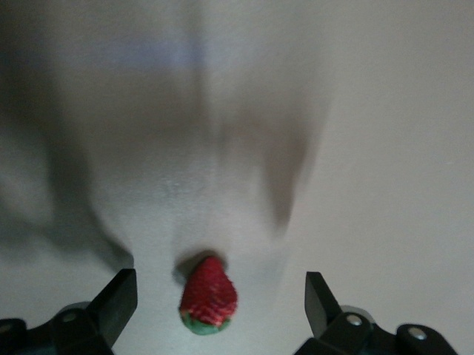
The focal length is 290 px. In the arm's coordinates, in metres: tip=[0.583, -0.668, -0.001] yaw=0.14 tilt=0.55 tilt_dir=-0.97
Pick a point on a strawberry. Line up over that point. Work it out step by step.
Strawberry: pixel (208, 306)
Going straight down, the gripper lands at: (221, 289)
Offset right in the image ≈ -0.010 m
Offset up in the image ≈ 0.010 m (measured parallel to the ground, though from here the point appears below the landing spot)
Image right, in the arm's axes = (cos(yaw), sin(yaw)) = (cos(0.14), sin(0.14)) = (0.990, 0.140)
Image up, in the arm's axes = (-sin(yaw), cos(yaw)) = (-0.140, 0.990)
Move = offset right · image right + offset up · image up = -0.010 · (0.990, 0.140) + 0.010 · (-0.140, 0.990) = (-0.011, 0.009) m
New position = tip + move = (0.583, -0.668) + (-0.011, 0.009) = (0.572, -0.659) m
Length of the move = √((-0.011)² + 0.009²) = 0.014 m
Lined up already (within 0.02 m)? 0.014 < 0.02, so yes
